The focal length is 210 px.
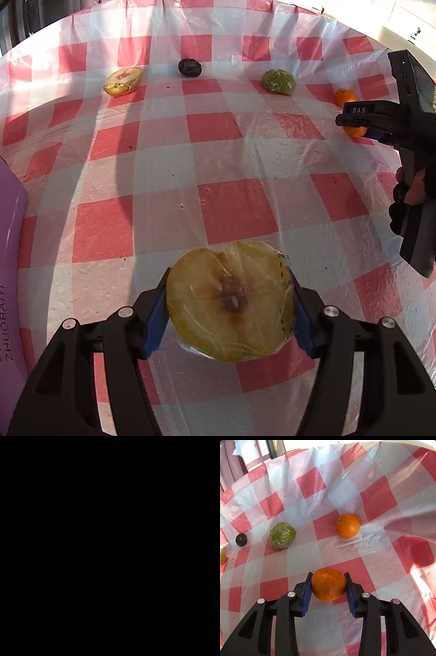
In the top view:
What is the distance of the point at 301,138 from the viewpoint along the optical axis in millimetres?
223

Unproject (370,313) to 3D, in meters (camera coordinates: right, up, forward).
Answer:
(0.129, -0.082, 0.127)

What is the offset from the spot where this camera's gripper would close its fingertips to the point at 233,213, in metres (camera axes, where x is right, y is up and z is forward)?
(0.005, 0.040, 0.035)

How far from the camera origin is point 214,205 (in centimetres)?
16.7

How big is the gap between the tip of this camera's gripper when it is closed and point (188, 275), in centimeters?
4.0

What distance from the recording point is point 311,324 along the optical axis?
0.068m

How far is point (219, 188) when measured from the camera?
6.94 inches

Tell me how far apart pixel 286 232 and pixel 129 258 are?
0.406ft

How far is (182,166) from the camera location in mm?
186

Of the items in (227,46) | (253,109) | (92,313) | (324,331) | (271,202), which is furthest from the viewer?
(227,46)

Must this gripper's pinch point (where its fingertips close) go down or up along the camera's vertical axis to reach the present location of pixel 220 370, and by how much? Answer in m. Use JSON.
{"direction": "down", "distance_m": 0.062}

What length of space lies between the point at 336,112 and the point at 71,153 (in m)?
0.399

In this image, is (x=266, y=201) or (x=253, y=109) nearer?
(x=266, y=201)

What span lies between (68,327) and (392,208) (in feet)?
0.848

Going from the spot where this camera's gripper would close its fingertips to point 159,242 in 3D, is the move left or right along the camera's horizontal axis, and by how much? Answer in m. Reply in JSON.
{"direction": "left", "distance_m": 0.050}

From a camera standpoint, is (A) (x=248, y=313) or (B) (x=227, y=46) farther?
(B) (x=227, y=46)

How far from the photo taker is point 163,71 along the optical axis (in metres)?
0.281

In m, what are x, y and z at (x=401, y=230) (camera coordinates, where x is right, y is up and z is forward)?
(0.173, -0.011, 0.139)

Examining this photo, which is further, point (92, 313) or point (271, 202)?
point (271, 202)

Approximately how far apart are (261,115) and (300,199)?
13.1 centimetres

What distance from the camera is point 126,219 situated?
0.157 meters

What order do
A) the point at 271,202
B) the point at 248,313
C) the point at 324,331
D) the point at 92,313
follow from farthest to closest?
the point at 271,202
the point at 92,313
the point at 248,313
the point at 324,331

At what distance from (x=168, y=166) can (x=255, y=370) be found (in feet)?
0.597

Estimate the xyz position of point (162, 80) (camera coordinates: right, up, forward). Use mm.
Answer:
(-95, 225, 276)

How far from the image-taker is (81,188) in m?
0.169

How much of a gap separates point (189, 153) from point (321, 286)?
6.61 inches

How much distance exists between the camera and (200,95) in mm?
254
